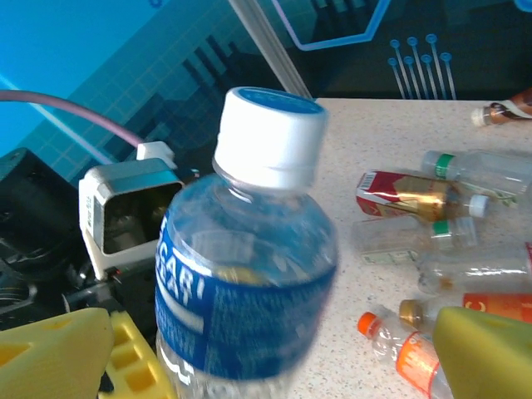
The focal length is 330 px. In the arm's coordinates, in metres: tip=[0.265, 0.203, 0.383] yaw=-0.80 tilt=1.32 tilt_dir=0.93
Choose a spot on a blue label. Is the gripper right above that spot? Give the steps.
Blue label: pixel (237, 332)
Spot straight below the gripper: (272, 323)
Gap right in the image ≈ -0.010 m
Gap up in the image ≈ -0.002 m
Image right, in the arm's axes = (cos(yaw), sin(yaw)) = (cos(-0.80), sin(-0.80)) = (0.697, -0.717)
Image up, in the arm's axes = (-sin(yaw), cos(yaw)) = (0.717, 0.697)
Move = gap right × image right + gap up × image up = -0.010 × (0.697, -0.717) + (-0.002) × (0.717, 0.697) = (-0.008, 0.006) m
New position = tip + move = (0.265, 0.203) + (-0.008, 0.006) = (0.257, 0.209) m
Length of the move = √((-0.008)² + 0.006²) = 0.010 m
Lined up (within 0.02 m)? 0.010 < 0.02, so yes
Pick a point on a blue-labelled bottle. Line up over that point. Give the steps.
Blue-labelled bottle: pixel (248, 247)
Spot straight below the gripper: (272, 323)
Gap right in the image ≈ 0.003 m
Gap up in the image ≈ 0.014 m
Image right, in the arm's axes = (cos(yaw), sin(yaw)) = (cos(-0.80), sin(-0.80)) = (0.697, -0.717)
Image up, in the arm's axes = (-sin(yaw), cos(yaw)) = (0.717, 0.697)
Move = gap right × image right + gap up × image up = 0.003 × (0.697, -0.717) + 0.014 × (0.717, 0.697) = (0.012, 0.008) m
New position = tip + move = (0.265, 0.203) + (0.012, 0.008) = (0.277, 0.211) m
Length of the move = √(0.012² + 0.008²) = 0.014 m
Lined up to begin with (within 0.02 m)? 0.014 < 0.02, so yes
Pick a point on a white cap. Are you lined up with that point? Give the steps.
White cap: pixel (272, 129)
Spot straight below the gripper: (272, 323)
Gap right in the image ≈ 0.023 m
Gap up in the image ≈ 0.032 m
Image right, in the arm's axes = (cos(yaw), sin(yaw)) = (cos(-0.80), sin(-0.80)) = (0.697, -0.717)
Image up, in the arm's axes = (-sin(yaw), cos(yaw)) = (0.717, 0.697)
Move = gap right × image right + gap up × image up = 0.023 × (0.697, -0.717) + 0.032 × (0.717, 0.697) = (0.039, 0.006) m
New position = tip + move = (0.265, 0.203) + (0.039, 0.006) = (0.304, 0.209) m
Length of the move = √(0.039² + 0.006²) = 0.039 m
Lined up (within 0.02 m)? 0.039 ≥ 0.02, so no
